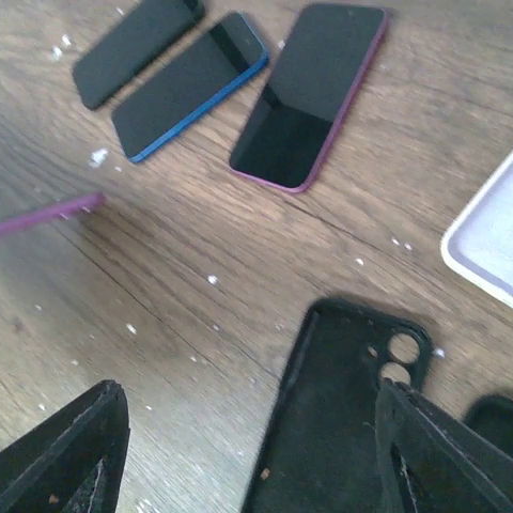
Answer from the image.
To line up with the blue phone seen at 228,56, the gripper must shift left.
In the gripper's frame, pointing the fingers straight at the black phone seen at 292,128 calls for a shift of 3cm right and 3cm up.
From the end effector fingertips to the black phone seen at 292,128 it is 24cm.
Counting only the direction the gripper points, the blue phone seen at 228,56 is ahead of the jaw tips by 31cm.
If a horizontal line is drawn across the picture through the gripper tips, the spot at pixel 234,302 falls above it.
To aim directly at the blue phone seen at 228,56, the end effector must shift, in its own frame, up.
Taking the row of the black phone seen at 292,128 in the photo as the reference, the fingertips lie below it.
